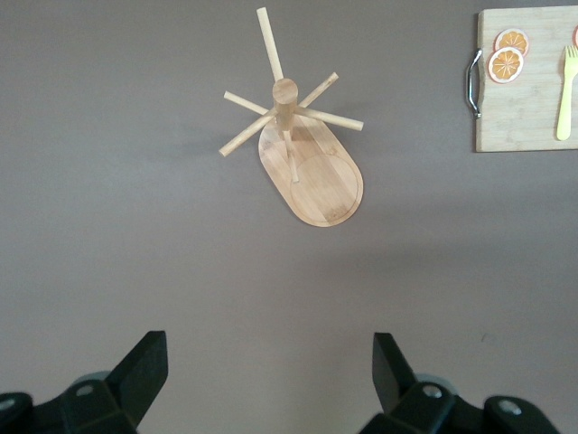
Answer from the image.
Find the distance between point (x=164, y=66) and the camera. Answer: 59.9cm
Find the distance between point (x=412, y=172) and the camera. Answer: 62.9cm
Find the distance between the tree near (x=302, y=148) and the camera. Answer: 60.8cm
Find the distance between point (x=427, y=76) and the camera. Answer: 61.2cm
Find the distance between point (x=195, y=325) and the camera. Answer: 65.0cm
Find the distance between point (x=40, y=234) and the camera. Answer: 62.3cm
